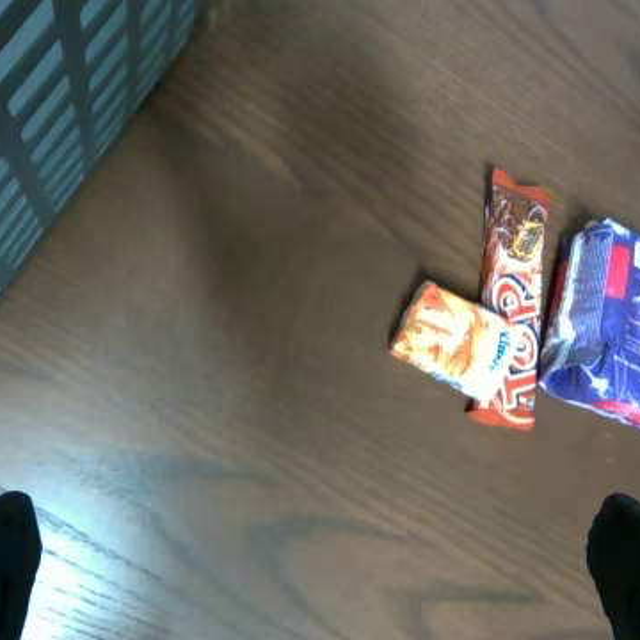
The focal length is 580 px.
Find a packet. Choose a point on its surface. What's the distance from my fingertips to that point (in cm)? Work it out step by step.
Where the fingertips would meet: pixel (305, 525), depth ≈ 9.5 cm
Packet: pixel (514, 201), depth ≈ 40.5 cm
Forward = object depth − fingertip depth = 40.5 − 9.5 = 31.0 cm
Right of the fingertips ≈ 14.4 cm
Down from the fingertips ≈ -11.8 cm
Distance = √(forward² + right² + down²) = √(31.0² + 14.4² + (-11.8)²) = 36.2 cm
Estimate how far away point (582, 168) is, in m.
0.451
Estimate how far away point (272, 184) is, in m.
0.385
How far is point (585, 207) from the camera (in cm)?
44.8
